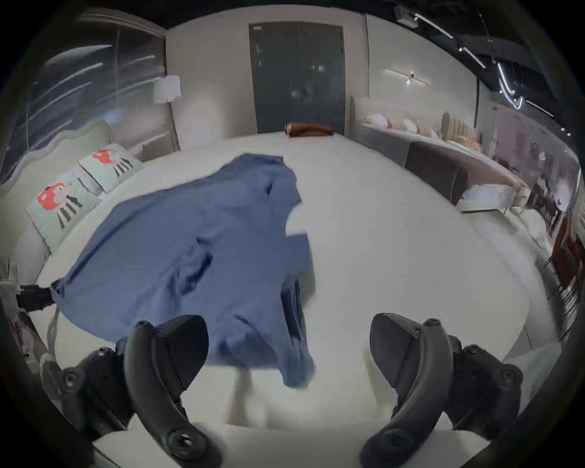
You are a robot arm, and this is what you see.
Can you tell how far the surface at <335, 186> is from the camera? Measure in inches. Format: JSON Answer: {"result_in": 14.8}
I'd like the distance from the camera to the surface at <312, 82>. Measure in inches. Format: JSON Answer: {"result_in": 78.9}
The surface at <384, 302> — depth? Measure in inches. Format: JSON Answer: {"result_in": 6.5}
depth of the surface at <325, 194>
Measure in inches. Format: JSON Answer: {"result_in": 13.6}
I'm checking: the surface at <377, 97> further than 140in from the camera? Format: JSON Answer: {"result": false}
